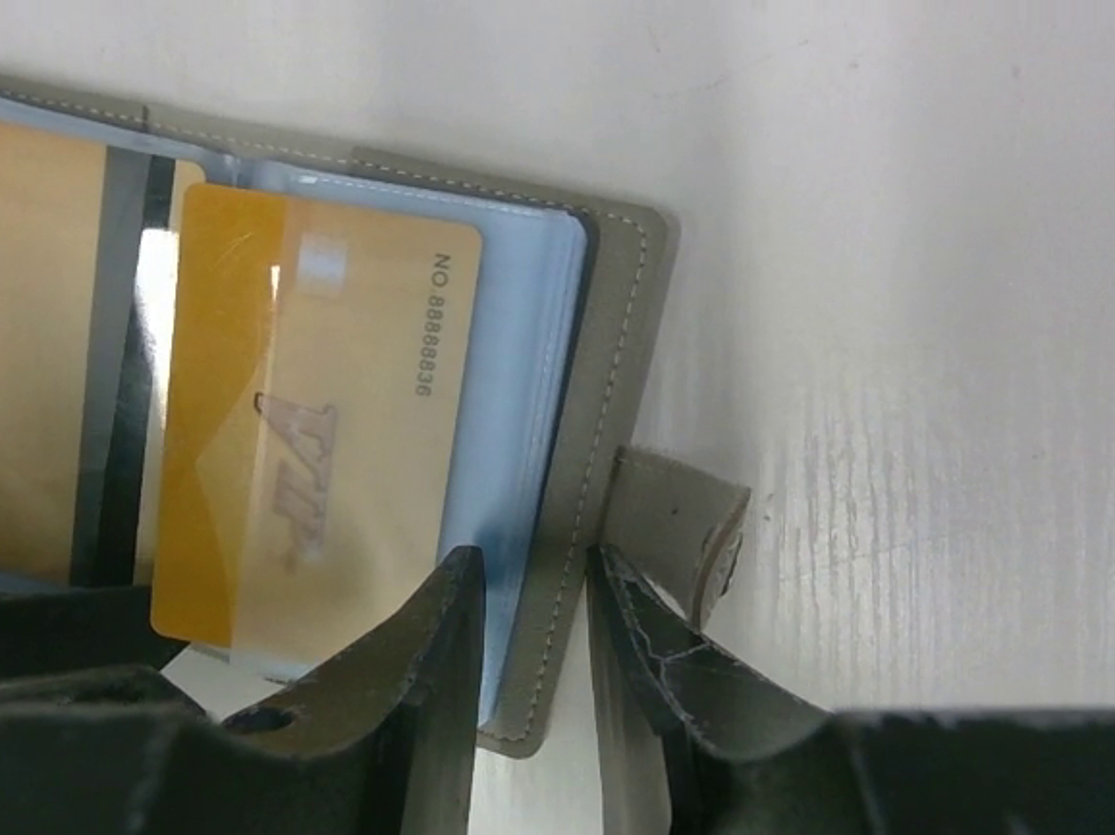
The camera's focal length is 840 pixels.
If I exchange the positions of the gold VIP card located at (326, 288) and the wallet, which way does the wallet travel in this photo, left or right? left
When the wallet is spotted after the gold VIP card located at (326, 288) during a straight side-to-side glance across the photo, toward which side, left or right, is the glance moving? right
